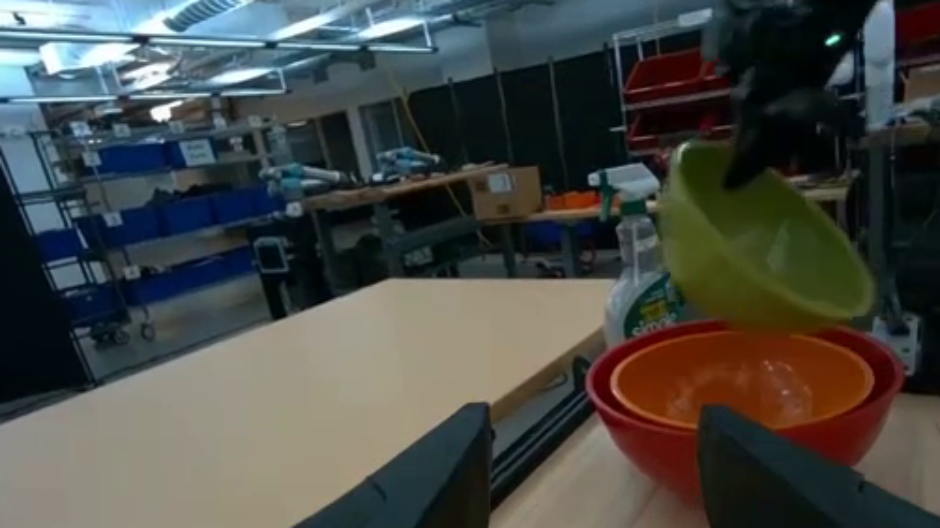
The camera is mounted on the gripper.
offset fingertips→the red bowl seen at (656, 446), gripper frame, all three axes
Head 6.6 centimeters right, 18.5 centimeters down and 30.7 centimeters forward.
